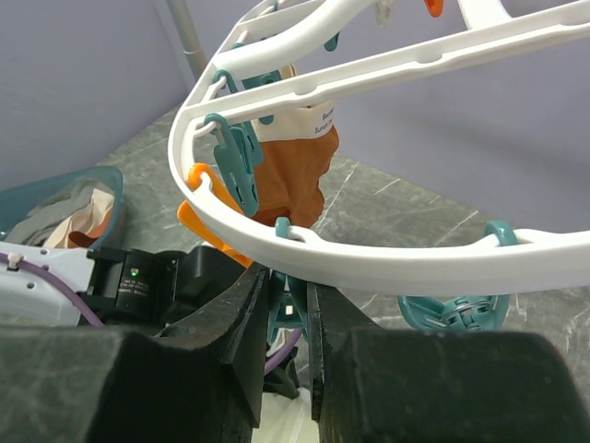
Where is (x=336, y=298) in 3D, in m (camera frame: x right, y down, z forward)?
(0.009, 0.021, 0.098)

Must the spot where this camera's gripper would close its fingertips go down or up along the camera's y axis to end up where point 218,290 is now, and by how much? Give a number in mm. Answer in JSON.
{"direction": "down", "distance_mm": 47}

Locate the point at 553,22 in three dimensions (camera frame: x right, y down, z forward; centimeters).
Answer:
(11.2, -8.8, 16.0)

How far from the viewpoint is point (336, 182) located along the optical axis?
71.1 centimetres

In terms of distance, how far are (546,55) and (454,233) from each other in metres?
0.284

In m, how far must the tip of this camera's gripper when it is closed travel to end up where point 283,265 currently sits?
0.030

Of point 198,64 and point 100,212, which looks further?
point 100,212

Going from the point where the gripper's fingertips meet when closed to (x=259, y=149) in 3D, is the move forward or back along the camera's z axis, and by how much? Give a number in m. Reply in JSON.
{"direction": "forward", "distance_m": 0.080}

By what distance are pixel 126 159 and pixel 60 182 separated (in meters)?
0.154

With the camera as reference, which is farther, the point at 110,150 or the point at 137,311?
the point at 110,150

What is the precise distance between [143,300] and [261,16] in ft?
0.913

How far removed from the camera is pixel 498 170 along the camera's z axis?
0.556 meters

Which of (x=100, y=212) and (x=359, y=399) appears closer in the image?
(x=359, y=399)

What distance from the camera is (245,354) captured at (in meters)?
0.078

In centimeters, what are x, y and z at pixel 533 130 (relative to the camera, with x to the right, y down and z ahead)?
(31.3, -12.0, 48.4)

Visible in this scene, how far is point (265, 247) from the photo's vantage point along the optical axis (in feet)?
0.392

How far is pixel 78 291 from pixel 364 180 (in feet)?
1.703

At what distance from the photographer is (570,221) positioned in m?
0.532

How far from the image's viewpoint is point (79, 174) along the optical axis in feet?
2.422

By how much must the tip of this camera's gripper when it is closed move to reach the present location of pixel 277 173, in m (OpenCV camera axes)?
(-0.013, -0.051, 0.111)

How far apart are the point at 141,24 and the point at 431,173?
2.397ft

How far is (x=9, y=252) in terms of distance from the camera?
303 millimetres

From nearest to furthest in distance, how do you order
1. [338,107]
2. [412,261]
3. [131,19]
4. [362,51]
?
[412,261], [362,51], [338,107], [131,19]

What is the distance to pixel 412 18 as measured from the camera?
486 mm

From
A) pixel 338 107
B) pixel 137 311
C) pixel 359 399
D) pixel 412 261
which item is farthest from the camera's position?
pixel 338 107

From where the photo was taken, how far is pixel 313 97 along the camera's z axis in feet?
0.611

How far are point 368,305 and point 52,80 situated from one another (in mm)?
764
